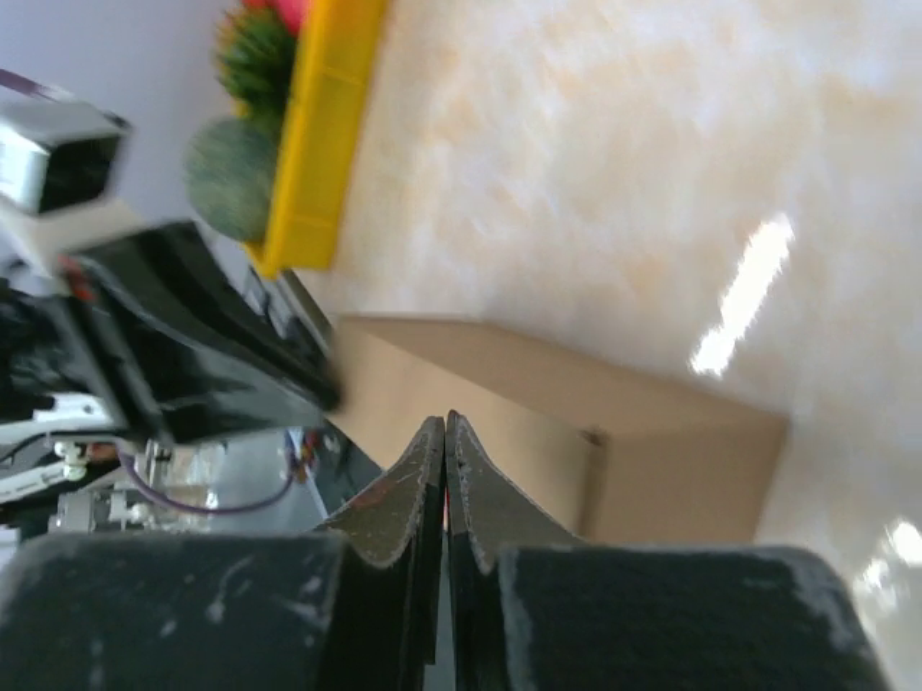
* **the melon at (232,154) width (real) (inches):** 3.2
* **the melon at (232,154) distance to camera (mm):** 486
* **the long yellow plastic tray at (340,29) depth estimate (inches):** 17.6
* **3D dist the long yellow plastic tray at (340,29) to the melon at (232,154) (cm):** 13.9
